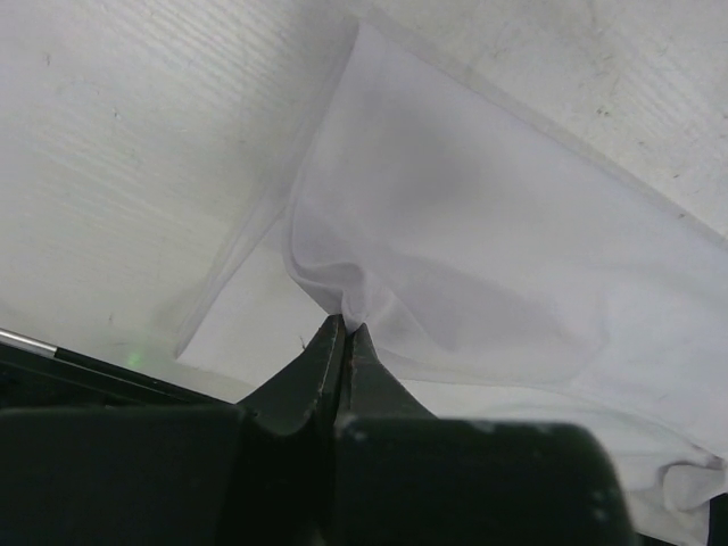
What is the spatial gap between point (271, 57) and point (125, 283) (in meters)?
0.127

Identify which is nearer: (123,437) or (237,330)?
(123,437)

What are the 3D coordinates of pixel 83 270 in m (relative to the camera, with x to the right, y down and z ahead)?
(-0.129, -0.004, 0.205)

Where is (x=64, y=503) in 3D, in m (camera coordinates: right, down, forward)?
(-0.020, 0.015, 0.029)

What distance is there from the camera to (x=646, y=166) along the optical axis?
0.608ft

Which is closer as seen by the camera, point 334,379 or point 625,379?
point 334,379

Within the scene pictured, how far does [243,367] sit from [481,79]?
18.8cm

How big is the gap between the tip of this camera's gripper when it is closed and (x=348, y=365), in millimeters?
49

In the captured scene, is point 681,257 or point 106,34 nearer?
point 106,34

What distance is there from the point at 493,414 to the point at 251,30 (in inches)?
10.03

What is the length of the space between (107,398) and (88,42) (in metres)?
0.186

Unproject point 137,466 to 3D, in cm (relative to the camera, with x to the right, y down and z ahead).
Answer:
(-1.6, 1.3, 3.1)

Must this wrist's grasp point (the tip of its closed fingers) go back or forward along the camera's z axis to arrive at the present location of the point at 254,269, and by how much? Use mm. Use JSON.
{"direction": "forward", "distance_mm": 60}

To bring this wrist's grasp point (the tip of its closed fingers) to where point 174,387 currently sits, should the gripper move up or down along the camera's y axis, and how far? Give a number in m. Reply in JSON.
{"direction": "down", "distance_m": 0.047}

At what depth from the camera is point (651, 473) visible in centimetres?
35.7

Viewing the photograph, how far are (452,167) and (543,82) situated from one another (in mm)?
44

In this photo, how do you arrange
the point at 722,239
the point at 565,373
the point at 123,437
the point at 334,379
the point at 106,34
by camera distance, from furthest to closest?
the point at 565,373
the point at 722,239
the point at 106,34
the point at 334,379
the point at 123,437

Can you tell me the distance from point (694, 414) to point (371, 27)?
32.7 centimetres

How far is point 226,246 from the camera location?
20.1cm

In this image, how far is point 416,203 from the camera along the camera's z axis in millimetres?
191

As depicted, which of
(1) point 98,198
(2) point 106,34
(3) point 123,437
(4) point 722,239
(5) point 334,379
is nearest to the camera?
(3) point 123,437

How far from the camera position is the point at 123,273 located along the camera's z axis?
0.208m

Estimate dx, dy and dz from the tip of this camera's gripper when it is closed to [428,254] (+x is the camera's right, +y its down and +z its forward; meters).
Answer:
(0.036, -0.028, 0.058)

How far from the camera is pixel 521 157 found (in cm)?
18.0

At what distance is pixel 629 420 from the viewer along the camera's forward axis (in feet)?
0.993

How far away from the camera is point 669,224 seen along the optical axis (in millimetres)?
204

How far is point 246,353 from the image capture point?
245 millimetres
